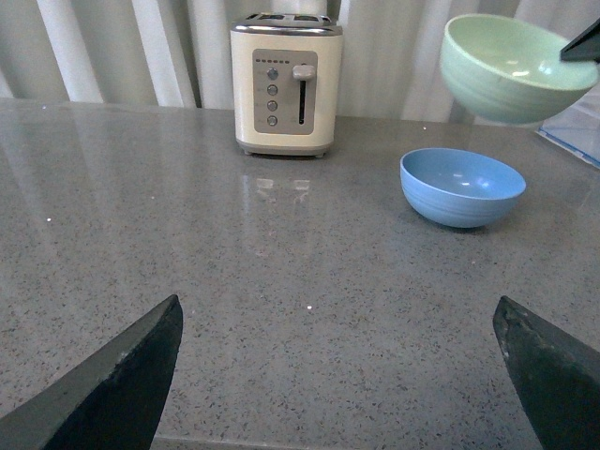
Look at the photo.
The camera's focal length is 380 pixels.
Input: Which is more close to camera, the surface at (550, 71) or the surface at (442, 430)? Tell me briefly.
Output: The surface at (442, 430) is closest.
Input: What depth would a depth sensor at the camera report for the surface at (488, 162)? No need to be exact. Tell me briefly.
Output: The surface at (488, 162) sits about 45 cm away.
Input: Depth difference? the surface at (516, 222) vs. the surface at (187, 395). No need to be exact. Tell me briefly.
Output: It's 20 cm deeper.
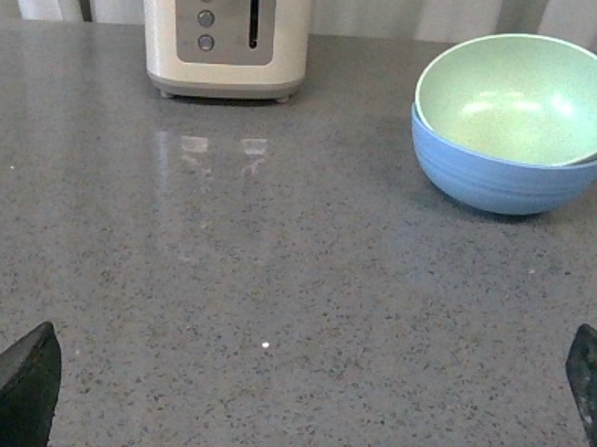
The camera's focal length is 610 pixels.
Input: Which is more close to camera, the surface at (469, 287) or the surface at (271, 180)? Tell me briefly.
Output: The surface at (469, 287) is closest.
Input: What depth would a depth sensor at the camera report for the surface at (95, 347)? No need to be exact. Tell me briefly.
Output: The surface at (95, 347) sits about 29 cm away.
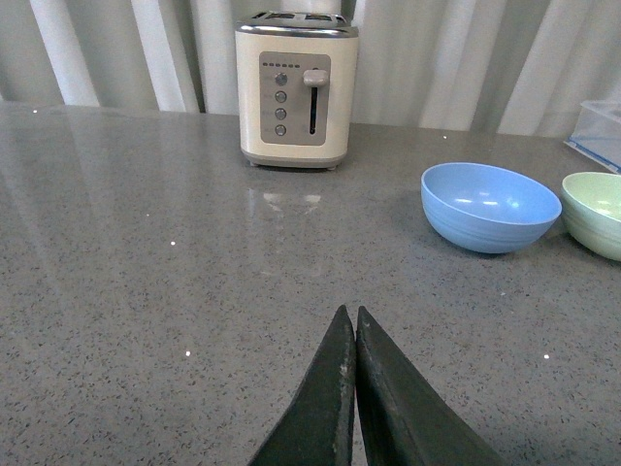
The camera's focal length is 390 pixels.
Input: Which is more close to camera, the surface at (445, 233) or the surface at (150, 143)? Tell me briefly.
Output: The surface at (445, 233) is closest.
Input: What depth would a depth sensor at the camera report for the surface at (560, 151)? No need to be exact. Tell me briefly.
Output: The surface at (560, 151) sits about 67 cm away.
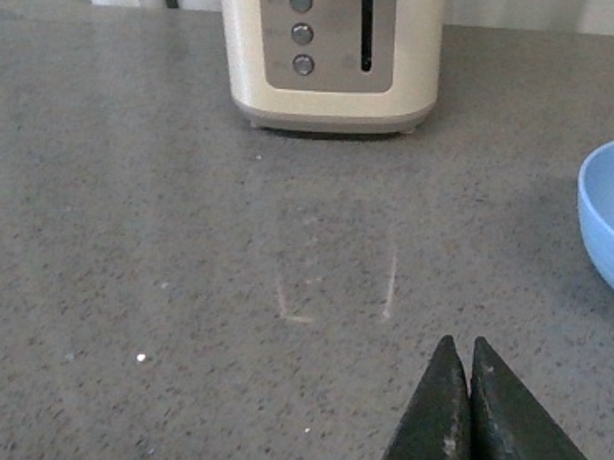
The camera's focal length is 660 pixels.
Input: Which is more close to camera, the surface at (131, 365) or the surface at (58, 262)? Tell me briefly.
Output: The surface at (131, 365) is closest.
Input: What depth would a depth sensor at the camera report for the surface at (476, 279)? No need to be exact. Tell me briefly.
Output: The surface at (476, 279) sits about 35 cm away.
